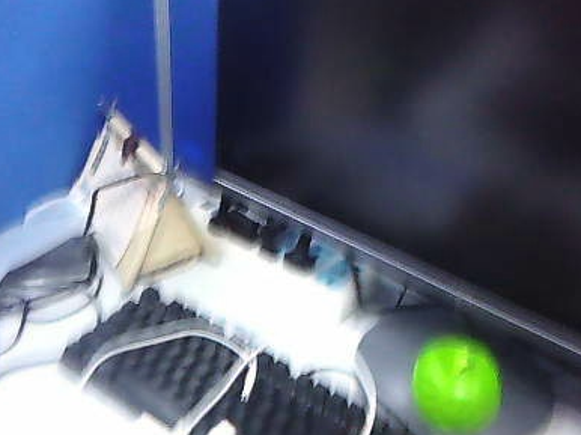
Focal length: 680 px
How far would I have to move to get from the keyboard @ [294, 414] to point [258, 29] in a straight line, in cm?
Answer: About 36 cm, straight-line.
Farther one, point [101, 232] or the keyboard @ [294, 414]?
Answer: Point [101, 232], I'd say.
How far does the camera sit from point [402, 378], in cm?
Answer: That's 71 cm.
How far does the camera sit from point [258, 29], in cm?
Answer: Looks like 65 cm.
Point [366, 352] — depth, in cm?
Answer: Roughly 74 cm from the viewpoint.
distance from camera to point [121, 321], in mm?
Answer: 720 mm.
